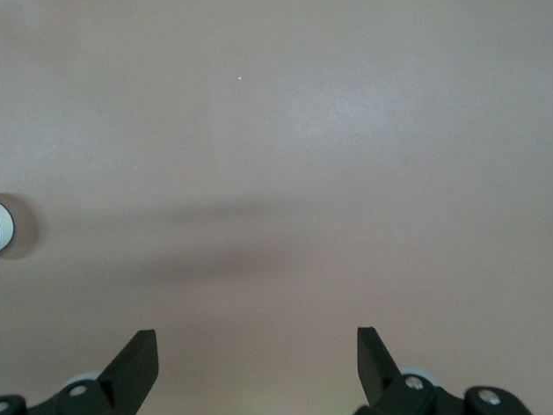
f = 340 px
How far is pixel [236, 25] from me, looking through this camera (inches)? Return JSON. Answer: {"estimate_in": 21.7}
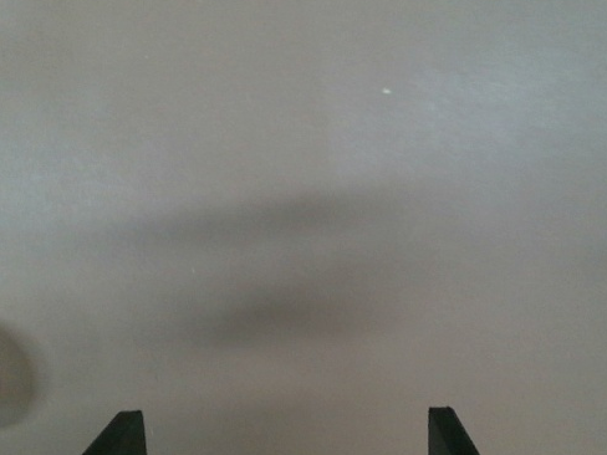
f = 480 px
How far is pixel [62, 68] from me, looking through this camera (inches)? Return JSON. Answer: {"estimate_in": 17.7}
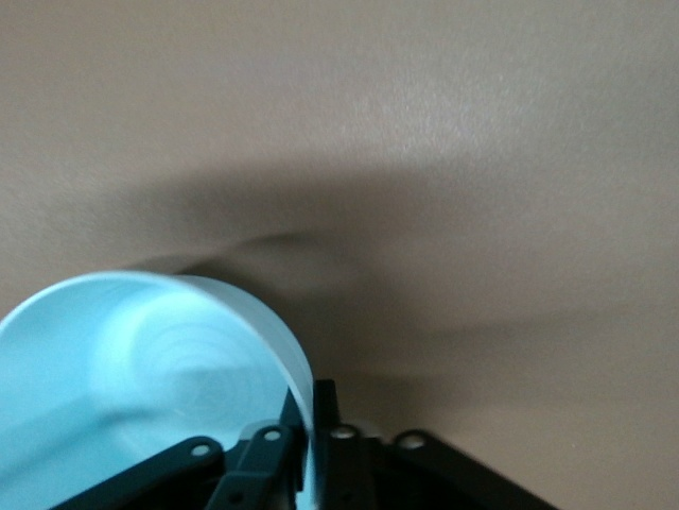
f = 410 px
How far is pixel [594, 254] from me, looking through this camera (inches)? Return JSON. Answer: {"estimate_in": 5.7}
